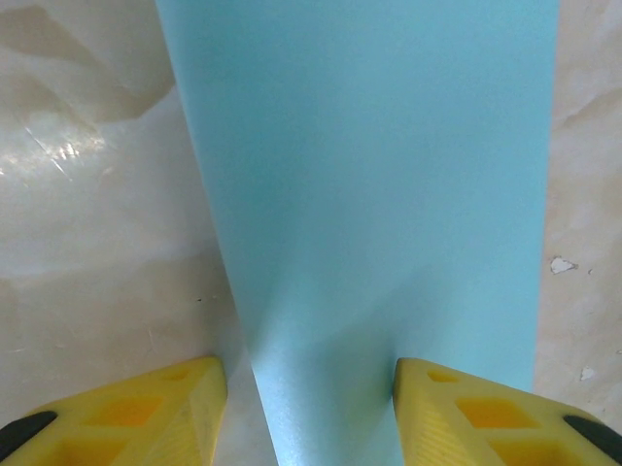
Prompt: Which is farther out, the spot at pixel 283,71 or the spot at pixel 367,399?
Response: The spot at pixel 367,399.

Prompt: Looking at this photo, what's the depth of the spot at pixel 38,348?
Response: Approximately 7.8 cm.

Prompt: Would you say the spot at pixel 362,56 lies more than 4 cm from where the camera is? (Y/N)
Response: Y.

